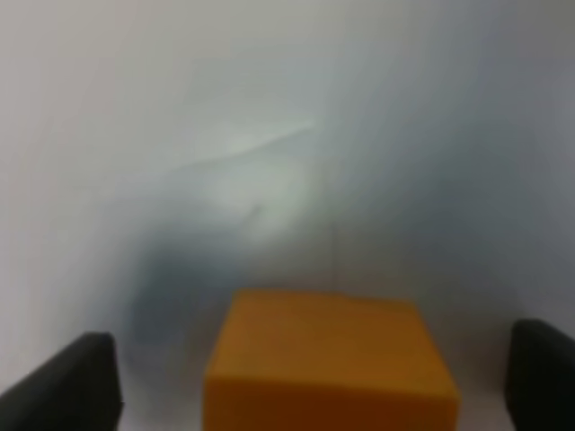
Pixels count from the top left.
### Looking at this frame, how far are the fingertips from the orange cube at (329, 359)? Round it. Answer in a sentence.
The orange cube at (329, 359) is located 3 centimetres from the end effector's fingertips.

